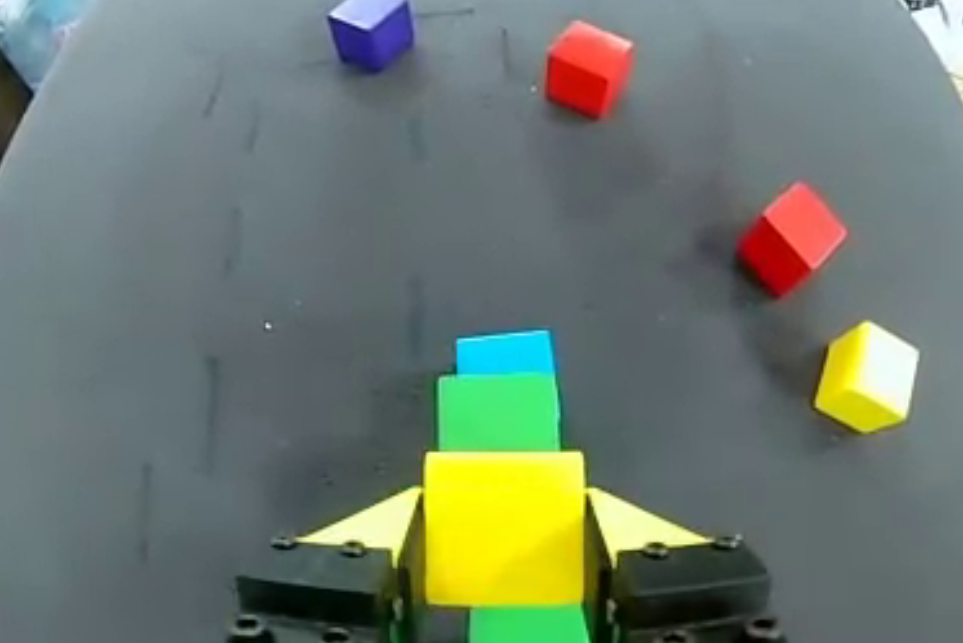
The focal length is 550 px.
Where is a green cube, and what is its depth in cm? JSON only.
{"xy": [486, 409], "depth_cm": 13.6}
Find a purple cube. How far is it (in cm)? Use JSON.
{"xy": [370, 27], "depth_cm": 23.4}
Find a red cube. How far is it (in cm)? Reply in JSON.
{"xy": [589, 60], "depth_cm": 22.6}
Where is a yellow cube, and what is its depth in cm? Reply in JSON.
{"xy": [504, 510], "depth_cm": 10.2}
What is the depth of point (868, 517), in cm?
17.5
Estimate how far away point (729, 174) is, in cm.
24.0
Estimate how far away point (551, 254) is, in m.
0.221
